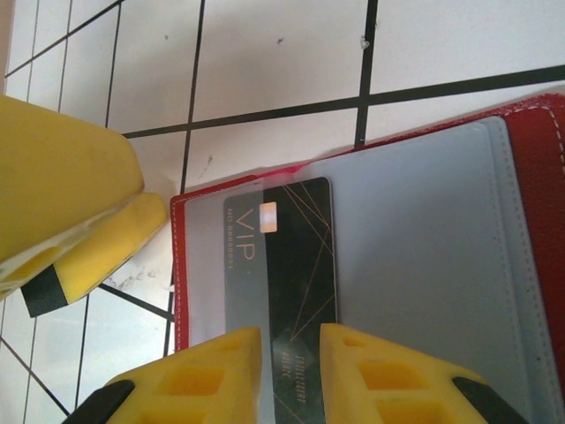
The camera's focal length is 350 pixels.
How far back from the lens is the point at <238, 177>? Report lengths in cm. Reply in plain English. 15.2 centimetres, roughly.
Of the point at <413, 71> and the point at <191, 184>, which sits deeper in the scene? Reply in plain English. the point at <191, 184>
How far back from the lens is the point at <336, 224>? Report lengths in cm. Reply in plain English. Close to 11.4 centimetres.
Need depth of the point at <325, 62> from the camera. Report lengths in cm. Reply in plain English. The camera is 13.1 centimetres from the point at <325, 62>.
